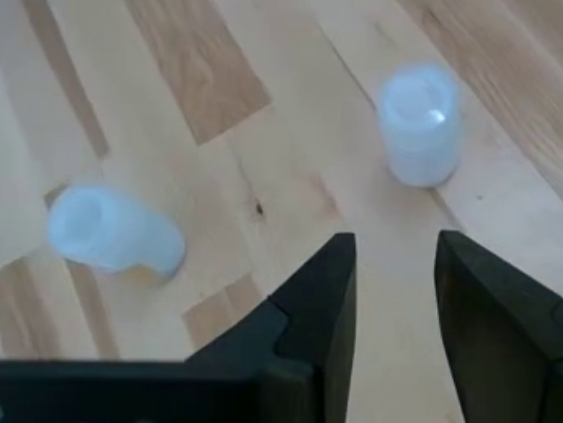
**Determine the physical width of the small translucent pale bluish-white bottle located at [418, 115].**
My estimate is 0.031 m.

